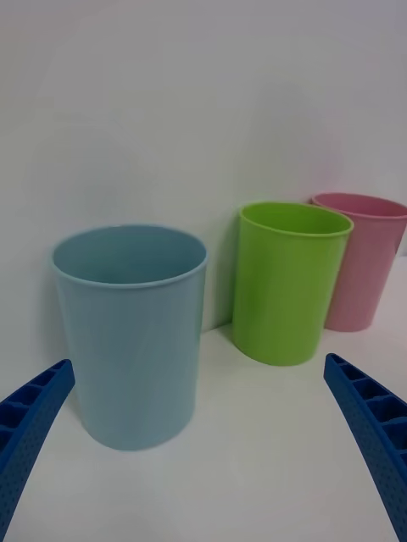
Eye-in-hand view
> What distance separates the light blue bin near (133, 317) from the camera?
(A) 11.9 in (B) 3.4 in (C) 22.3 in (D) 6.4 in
A
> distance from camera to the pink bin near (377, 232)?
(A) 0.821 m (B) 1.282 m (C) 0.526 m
C
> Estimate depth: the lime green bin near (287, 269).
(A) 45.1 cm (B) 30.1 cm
A
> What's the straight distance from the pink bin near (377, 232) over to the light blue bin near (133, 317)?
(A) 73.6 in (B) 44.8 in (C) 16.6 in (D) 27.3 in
C
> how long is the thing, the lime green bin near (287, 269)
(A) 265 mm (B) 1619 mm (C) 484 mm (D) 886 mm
A
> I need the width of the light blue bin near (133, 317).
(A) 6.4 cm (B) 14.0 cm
B
